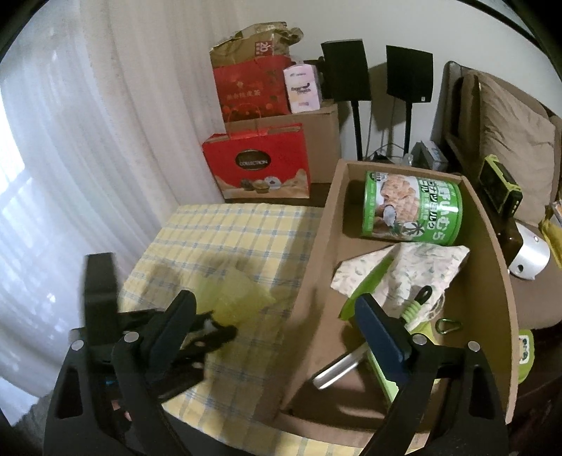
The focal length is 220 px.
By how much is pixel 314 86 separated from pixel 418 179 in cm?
49.1

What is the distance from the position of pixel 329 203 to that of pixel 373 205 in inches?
2.28

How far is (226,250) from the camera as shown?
363 mm

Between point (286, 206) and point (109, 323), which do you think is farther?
point (286, 206)

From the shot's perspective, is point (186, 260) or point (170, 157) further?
point (170, 157)

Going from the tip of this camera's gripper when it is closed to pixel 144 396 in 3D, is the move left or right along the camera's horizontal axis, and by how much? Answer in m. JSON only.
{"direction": "left", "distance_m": 0.039}

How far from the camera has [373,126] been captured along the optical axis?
855 millimetres

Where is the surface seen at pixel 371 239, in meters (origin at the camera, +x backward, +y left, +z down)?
(-0.317, -0.149, 0.009)

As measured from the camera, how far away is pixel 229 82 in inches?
21.81

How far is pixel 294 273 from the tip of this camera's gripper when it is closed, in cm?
18.0

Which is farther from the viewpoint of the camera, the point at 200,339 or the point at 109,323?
the point at 200,339

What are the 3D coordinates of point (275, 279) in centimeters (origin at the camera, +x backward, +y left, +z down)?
(-30.5, 0.1, 6.6)

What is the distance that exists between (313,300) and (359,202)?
0.25 metres

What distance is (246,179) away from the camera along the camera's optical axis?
0.70 meters

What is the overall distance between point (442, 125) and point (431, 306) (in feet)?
3.30

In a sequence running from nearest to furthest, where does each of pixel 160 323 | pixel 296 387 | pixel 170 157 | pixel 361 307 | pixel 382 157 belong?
1. pixel 160 323
2. pixel 361 307
3. pixel 296 387
4. pixel 170 157
5. pixel 382 157

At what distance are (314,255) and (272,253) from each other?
0.454ft

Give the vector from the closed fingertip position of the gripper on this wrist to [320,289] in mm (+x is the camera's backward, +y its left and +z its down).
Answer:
(-81, -44, 20)

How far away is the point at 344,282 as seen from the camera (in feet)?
0.88

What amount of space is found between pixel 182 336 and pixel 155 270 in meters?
0.34

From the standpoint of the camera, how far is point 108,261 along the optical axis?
128mm

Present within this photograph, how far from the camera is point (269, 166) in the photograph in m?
0.65

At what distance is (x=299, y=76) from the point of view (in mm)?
531

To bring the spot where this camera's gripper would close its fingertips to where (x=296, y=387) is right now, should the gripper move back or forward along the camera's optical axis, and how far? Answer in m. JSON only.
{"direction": "forward", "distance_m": 0.030}

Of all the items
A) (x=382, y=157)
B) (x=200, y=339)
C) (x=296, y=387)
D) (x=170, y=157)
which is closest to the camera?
(x=296, y=387)

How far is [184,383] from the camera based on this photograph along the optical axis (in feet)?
0.42

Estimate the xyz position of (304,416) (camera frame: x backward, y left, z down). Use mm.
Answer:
(-165, -30, 193)
